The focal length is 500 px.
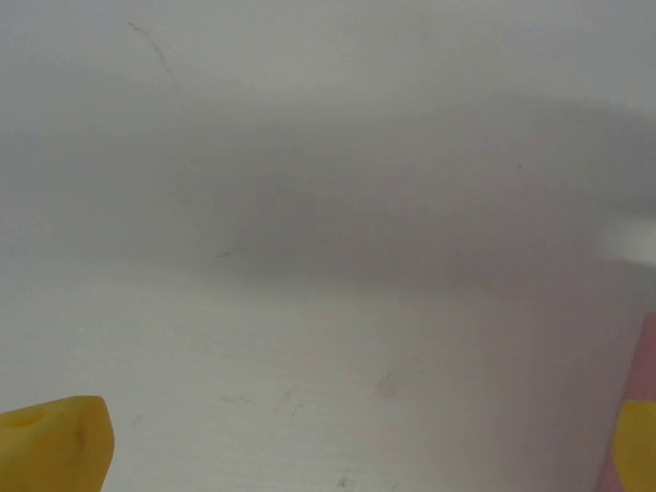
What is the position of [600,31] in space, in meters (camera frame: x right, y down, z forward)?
(0.177, -0.139, 0.312)

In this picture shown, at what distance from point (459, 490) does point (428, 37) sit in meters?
0.248

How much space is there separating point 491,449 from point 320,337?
9.5 centimetres

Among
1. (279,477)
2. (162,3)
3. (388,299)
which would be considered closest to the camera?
(279,477)

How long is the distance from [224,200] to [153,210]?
0.035 meters

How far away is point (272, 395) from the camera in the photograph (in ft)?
0.759

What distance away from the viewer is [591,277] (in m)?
0.261

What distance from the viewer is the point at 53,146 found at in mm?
259

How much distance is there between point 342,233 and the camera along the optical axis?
25.7cm

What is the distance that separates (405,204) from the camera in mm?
265

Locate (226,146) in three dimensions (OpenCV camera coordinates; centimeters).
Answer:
(-5.3, -5.2, 26.6)

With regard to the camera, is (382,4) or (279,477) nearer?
(279,477)

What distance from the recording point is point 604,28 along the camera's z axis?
313 millimetres

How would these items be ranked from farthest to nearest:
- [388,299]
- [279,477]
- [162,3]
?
[162,3]
[388,299]
[279,477]

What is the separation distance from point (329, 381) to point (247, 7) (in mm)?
217

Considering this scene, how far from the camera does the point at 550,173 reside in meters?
0.278

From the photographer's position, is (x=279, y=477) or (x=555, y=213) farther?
(x=555, y=213)

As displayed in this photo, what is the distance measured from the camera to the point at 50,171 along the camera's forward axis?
0.255 metres

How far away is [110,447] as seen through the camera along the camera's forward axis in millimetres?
99

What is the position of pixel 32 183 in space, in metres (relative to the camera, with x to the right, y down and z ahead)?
(-0.145, -0.031, 0.252)

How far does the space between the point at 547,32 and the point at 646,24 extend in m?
0.073

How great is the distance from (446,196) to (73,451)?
0.219 m

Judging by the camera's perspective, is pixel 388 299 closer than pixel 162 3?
Yes
